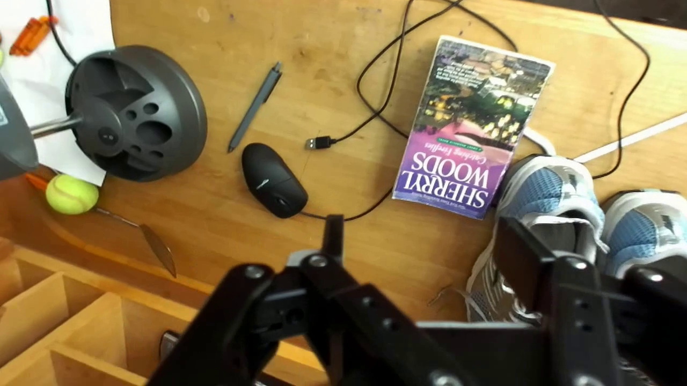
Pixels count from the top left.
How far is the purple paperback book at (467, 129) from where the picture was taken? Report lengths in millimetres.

Maybe 390 millimetres.

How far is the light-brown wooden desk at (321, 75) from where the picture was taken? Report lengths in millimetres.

Maybe 449 millimetres.

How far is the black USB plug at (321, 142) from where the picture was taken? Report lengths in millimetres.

Maybe 472 millimetres.

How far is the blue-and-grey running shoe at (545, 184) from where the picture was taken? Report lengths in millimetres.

Maybe 358 millimetres.

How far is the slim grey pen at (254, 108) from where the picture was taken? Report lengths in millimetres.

Maybe 480 millimetres.

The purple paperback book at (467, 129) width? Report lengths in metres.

That'd be about 0.104 metres.

